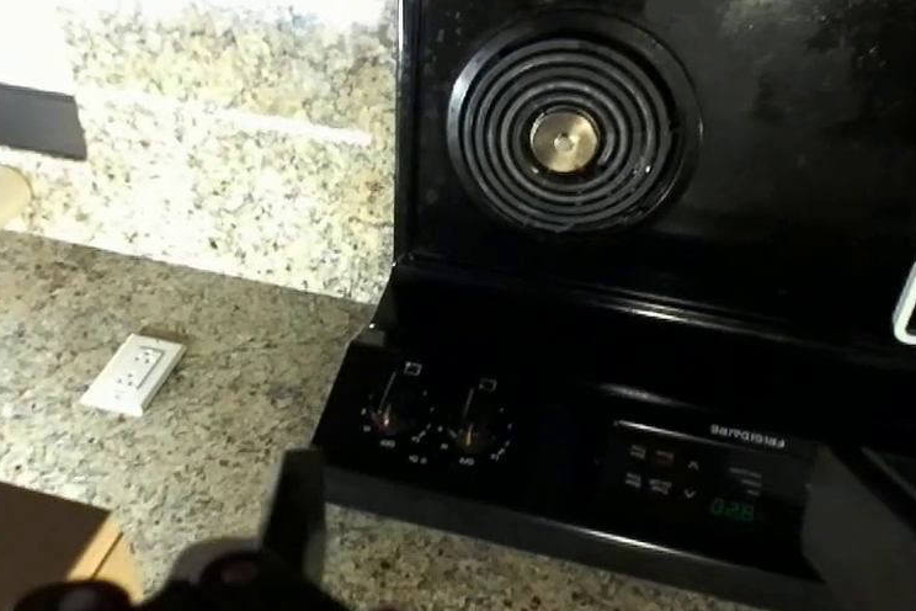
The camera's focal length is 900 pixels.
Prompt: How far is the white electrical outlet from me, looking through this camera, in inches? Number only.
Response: 37.5

